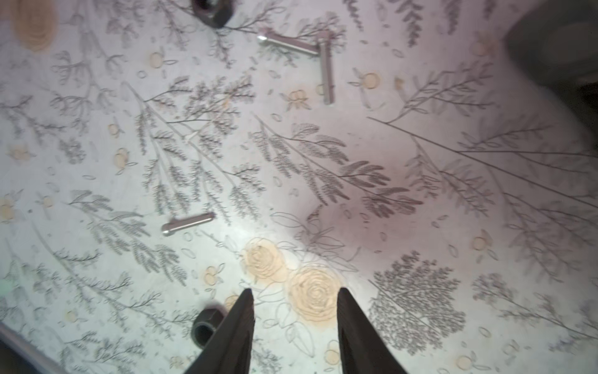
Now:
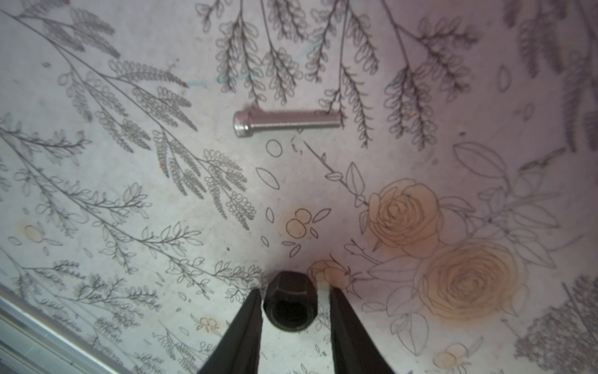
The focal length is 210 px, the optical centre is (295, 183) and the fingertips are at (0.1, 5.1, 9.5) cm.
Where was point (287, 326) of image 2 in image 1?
[203, 345]
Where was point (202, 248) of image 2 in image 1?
[163, 304]
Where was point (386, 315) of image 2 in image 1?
[280, 328]
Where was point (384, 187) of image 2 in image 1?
[246, 244]
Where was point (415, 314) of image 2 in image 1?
[296, 323]
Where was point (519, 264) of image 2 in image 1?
[337, 273]
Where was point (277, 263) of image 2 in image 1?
[206, 305]
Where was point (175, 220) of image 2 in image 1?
[147, 289]
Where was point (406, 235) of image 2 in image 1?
[269, 269]
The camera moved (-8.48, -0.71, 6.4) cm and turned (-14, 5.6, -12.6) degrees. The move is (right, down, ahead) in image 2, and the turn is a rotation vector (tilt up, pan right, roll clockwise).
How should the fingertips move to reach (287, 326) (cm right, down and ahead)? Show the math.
In image 1: (203, 345)
Lens distortion: small
Without the rotation = (203, 345) rotated by (14, -5.6, 12.6) degrees = (166, 258)
Parallax in x = 166 - 287 = -121 px
Pixels from centre = 166 - 295 = -129 px
Depth = (focal length · move right - pixels from centre · move ahead) / parallax = (210 · (-8.48) - (-129) · 6.4) / (-121) = (-1780.8 - (-825.6)) / (-121) = -955.2 / (-121) = 7.9 cm
Right of the camera ≈ -0.3 cm
Down from the camera ≈ 5.0 cm
Offset = (right, down, depth) - fingertips = (-0.3, 5.0, 7.9) - (0.1, 5.1, 9.5) = (-0.4, -0.1, -1.6) cm
If I closed now, would that point be between the fingertips? yes
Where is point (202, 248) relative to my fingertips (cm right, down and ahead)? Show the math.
In image 1: (163, 304)
Lens distortion: small
Without the rotation = (163, 304) rotated by (14, -5.6, 12.6) degrees = (128, 217)
Parallax in x = 128 - 202 = -74 px
Pixels from centre = 128 - 295 = -167 px
Depth = (focal length · move right - pixels from centre · move ahead) / parallax = (210 · (-8.48) - (-167) · 6.4) / (-74) = (-1780.8 - (-1068.8)) / (-74) = -712 / (-74) = 9.6 cm
Right of the camera ≈ -4.2 cm
Down from the camera ≈ 2.8 cm
Offset = (right, down, depth) - fingertips = (-4.2, 2.8, 9.6) - (0.1, 5.1, 9.5) = (-4.3, -2.3, 0.1) cm
If I closed now, would that point be between the fingertips? no
